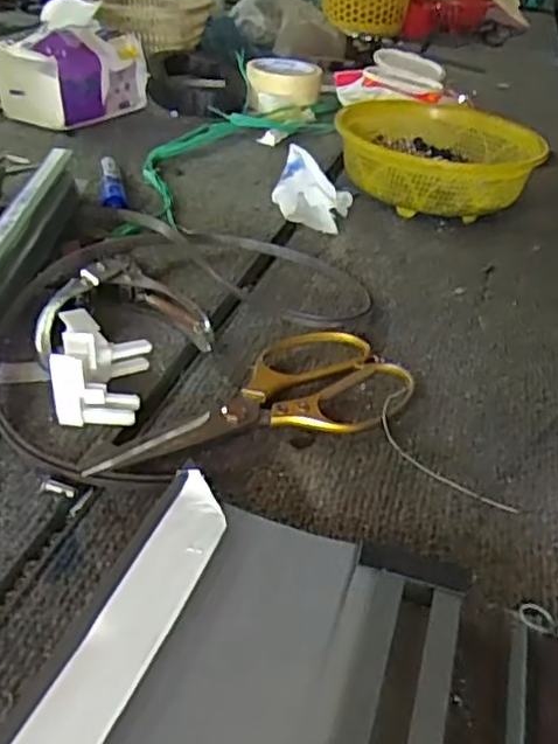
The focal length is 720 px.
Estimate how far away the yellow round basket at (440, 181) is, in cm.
69.4
